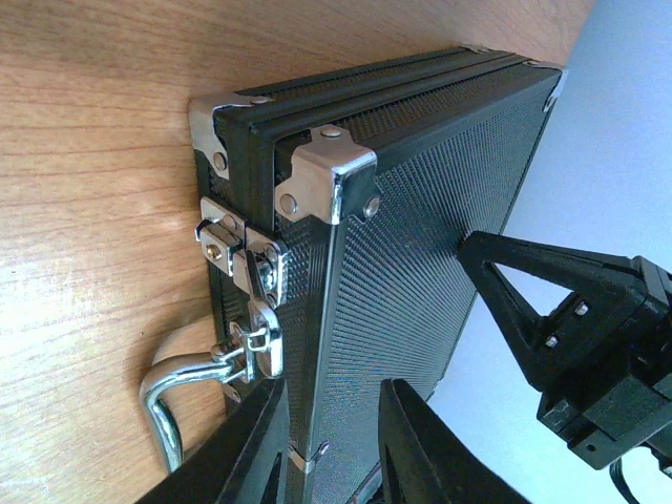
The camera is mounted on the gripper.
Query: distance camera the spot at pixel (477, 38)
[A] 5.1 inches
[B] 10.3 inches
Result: B
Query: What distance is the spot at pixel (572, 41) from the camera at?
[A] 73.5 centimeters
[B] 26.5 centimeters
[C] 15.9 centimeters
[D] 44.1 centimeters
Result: D
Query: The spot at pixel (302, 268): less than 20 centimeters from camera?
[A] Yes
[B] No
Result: A
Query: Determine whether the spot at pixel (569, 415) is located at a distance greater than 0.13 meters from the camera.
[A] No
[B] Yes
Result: B
